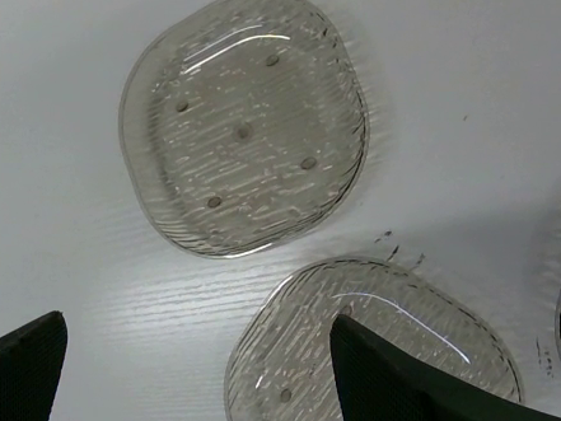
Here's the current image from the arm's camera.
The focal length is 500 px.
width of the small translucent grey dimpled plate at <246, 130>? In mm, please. approx. 151 mm
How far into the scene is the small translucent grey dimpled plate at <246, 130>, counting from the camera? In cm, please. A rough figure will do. approx. 30 cm
